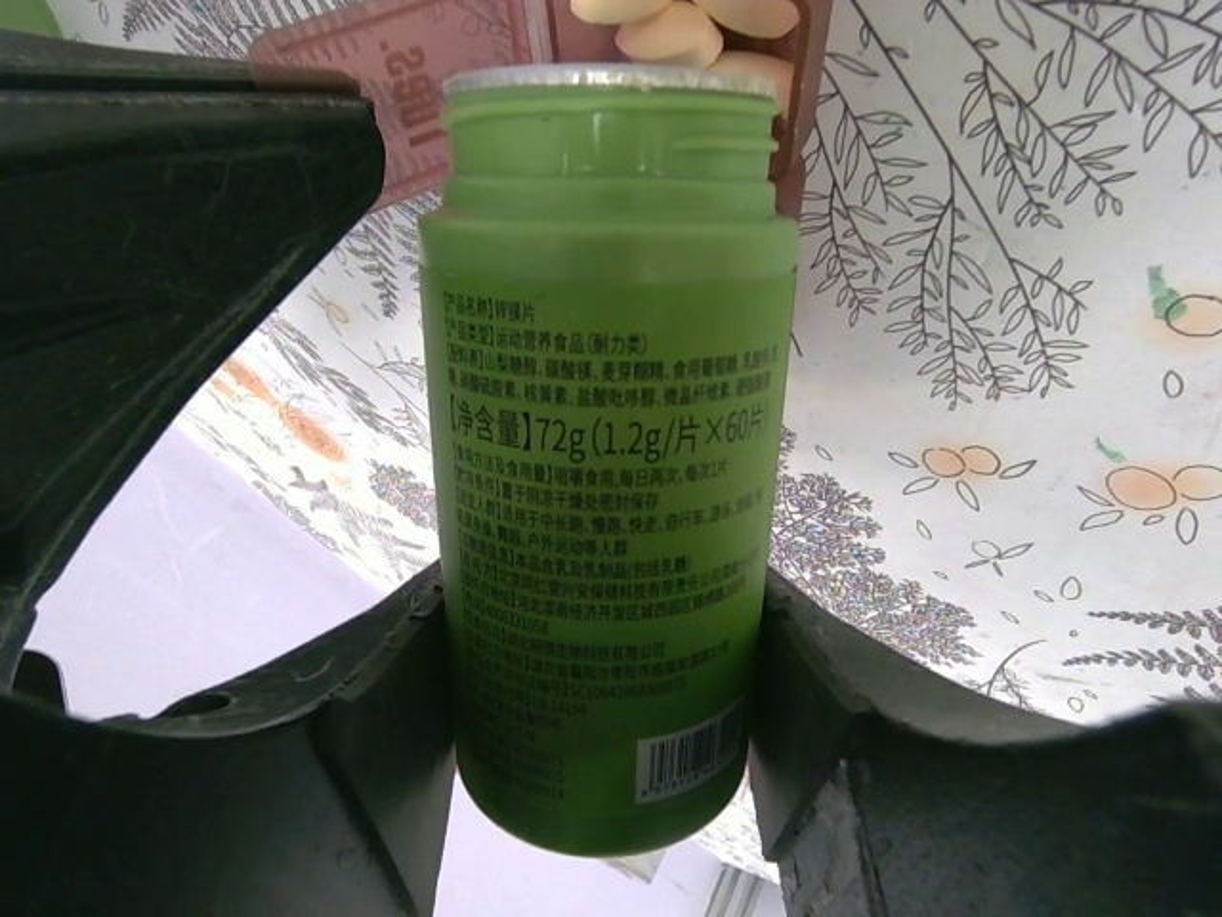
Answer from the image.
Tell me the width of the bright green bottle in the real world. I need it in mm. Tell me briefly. 46 mm wide.
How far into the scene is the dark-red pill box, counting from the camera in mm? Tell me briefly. Around 99 mm.
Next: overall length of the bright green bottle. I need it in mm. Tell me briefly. About 100 mm, I think.
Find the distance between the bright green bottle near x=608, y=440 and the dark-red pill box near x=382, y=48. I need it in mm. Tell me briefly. Around 63 mm, point to point.
